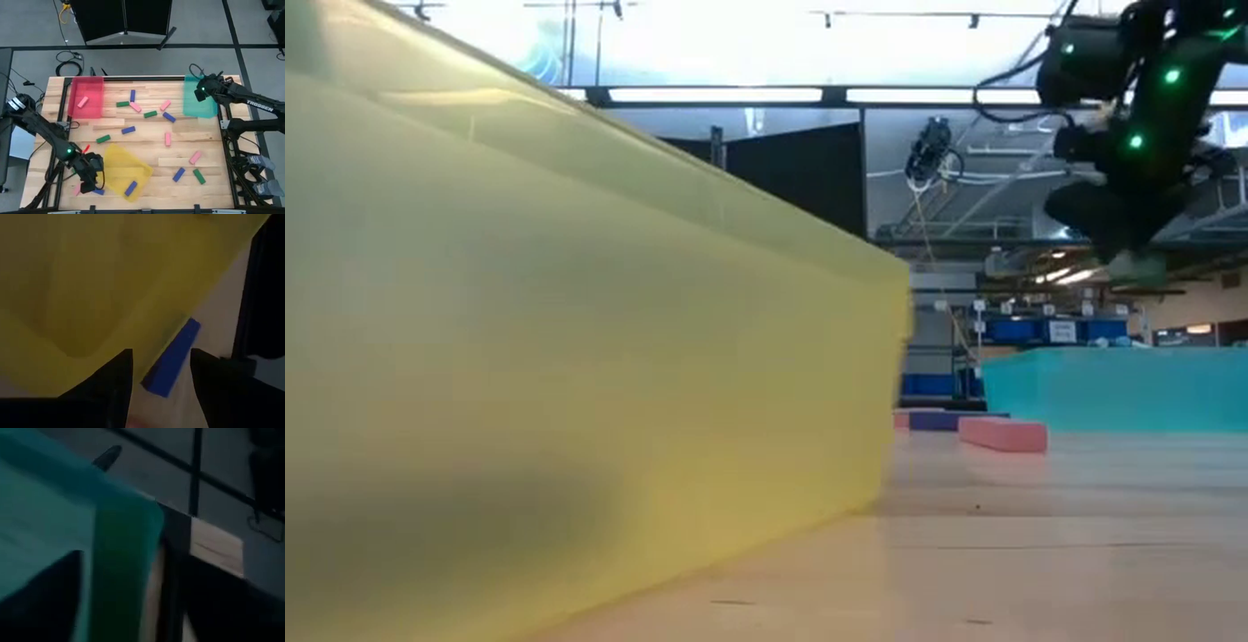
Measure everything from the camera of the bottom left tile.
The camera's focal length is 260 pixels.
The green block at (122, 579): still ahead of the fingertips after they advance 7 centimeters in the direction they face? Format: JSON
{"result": true}
